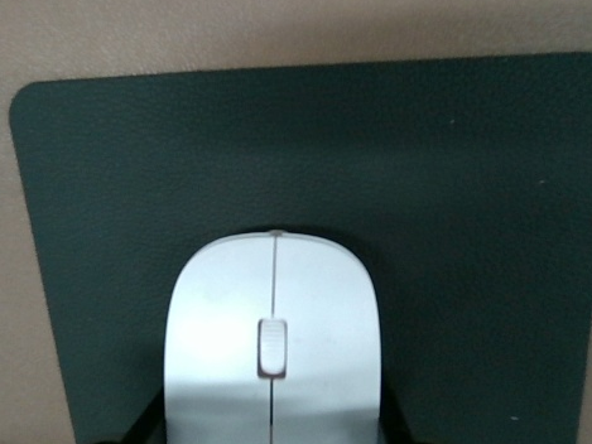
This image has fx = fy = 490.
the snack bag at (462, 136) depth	Not visible.
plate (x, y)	Not visible.
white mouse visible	Yes.
